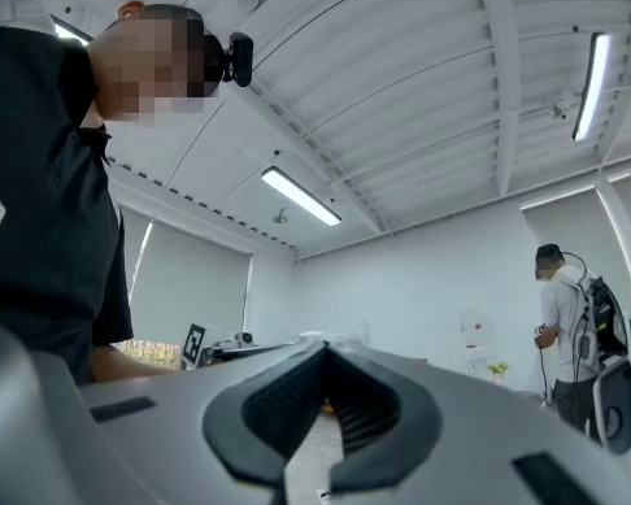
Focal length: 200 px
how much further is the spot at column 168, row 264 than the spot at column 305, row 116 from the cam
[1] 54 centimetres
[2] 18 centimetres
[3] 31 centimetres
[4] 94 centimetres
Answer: [4] 94 centimetres
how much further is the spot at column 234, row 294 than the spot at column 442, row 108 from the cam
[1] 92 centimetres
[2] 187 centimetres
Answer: [2] 187 centimetres
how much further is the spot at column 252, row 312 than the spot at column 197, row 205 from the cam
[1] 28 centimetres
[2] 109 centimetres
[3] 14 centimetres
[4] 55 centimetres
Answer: [4] 55 centimetres
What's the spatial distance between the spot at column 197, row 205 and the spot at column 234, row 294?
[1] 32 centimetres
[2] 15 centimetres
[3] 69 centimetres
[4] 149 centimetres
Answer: [4] 149 centimetres
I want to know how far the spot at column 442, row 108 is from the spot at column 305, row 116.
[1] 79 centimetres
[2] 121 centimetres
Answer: [2] 121 centimetres
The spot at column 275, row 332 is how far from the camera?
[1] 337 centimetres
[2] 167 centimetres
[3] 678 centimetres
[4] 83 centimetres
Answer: [1] 337 centimetres
